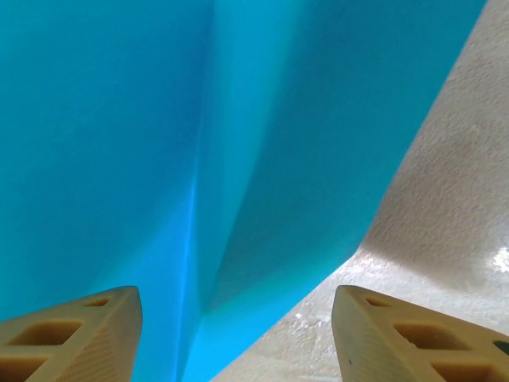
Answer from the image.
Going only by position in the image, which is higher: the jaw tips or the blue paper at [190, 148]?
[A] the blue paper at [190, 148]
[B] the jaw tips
[A] the blue paper at [190, 148]

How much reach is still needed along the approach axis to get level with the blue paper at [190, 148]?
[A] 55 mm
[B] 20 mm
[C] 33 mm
[C] 33 mm

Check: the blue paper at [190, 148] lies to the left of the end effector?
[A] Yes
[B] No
[A] Yes

